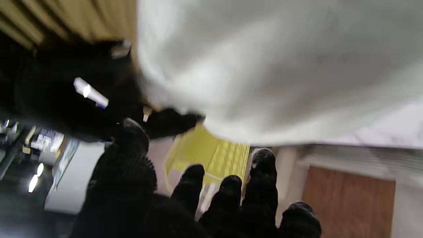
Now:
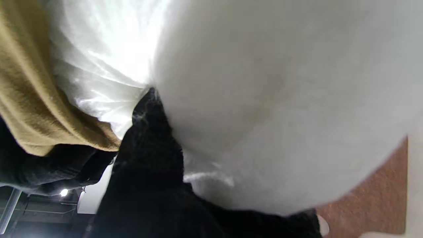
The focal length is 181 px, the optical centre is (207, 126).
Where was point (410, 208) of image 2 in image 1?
out of view
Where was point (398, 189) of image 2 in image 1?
out of view
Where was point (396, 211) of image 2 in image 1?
out of view
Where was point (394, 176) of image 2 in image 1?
out of view
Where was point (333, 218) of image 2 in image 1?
out of view
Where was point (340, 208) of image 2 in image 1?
out of view
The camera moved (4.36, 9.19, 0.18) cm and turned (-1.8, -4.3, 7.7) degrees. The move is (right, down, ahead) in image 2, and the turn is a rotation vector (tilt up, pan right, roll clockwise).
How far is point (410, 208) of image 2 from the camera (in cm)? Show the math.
Match in image 1: out of view, so can't triangulate
Depth by eye ~ 27.6 cm
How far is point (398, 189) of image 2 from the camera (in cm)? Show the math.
Match in image 1: out of view, so can't triangulate
Depth by eye ~ 29.4 cm
